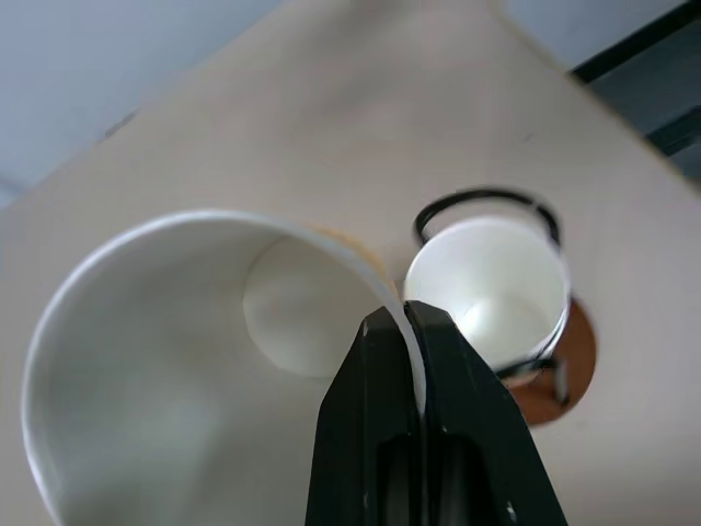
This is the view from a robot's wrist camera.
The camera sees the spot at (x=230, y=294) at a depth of 129 mm.
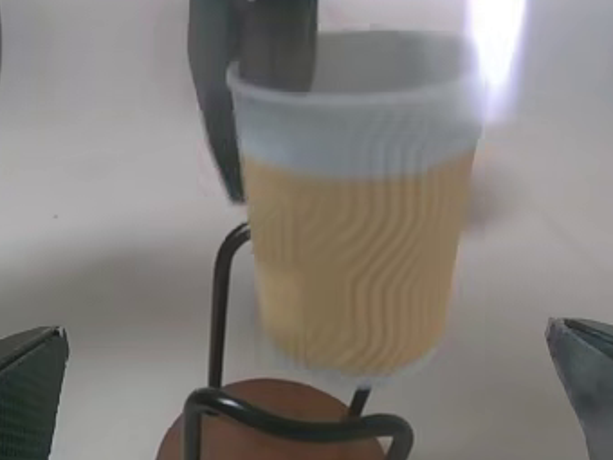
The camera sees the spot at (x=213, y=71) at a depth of 204 mm.
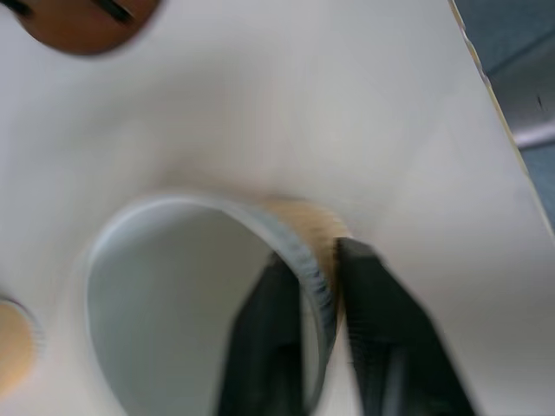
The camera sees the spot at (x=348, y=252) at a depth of 78 mm.
